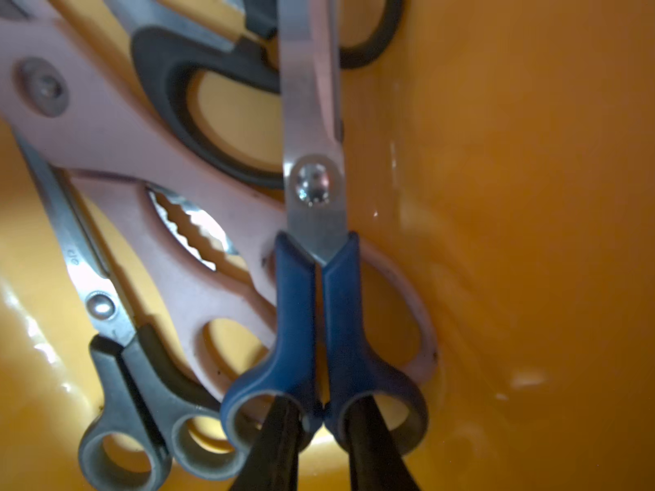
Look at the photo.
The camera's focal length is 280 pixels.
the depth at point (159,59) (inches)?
About 2.8 inches
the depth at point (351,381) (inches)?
About 3.2 inches
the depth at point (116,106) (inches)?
About 2.9 inches
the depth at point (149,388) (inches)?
About 4.3 inches
